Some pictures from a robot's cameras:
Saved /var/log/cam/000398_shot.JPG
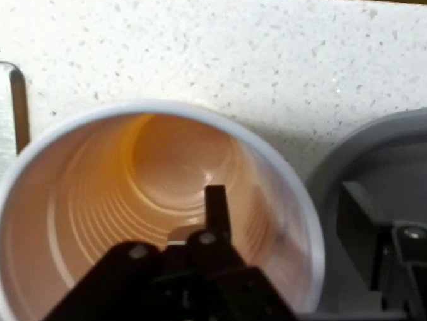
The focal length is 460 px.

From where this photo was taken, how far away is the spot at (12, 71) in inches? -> 8.9
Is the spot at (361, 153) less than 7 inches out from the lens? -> No
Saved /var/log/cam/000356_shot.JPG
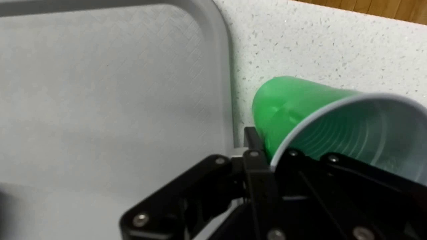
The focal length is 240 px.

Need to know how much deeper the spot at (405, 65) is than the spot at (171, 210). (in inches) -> 5.2
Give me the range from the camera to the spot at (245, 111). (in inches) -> 9.4
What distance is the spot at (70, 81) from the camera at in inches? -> 9.0
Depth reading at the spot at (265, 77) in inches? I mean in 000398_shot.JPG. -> 9.0
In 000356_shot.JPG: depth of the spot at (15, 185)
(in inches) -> 10.5
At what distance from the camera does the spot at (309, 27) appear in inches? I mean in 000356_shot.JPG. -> 8.4
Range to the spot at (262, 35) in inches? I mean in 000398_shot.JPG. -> 8.8
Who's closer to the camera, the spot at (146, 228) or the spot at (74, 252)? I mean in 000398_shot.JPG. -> spot at (74, 252)
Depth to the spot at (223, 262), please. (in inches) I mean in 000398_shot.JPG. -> 4.5
